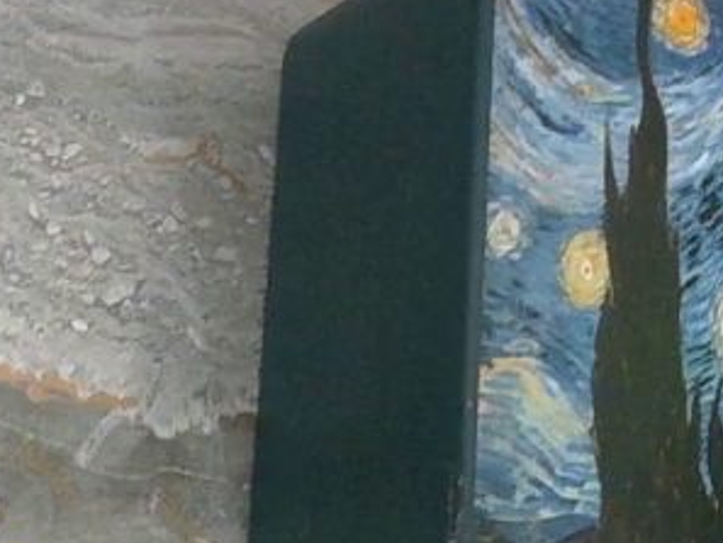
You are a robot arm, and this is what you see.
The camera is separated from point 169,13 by 7 in.
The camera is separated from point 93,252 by 7 in.
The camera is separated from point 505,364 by 5 in.
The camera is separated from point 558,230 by 5 in.
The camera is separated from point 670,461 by 6 in.
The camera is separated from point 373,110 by 6 in.
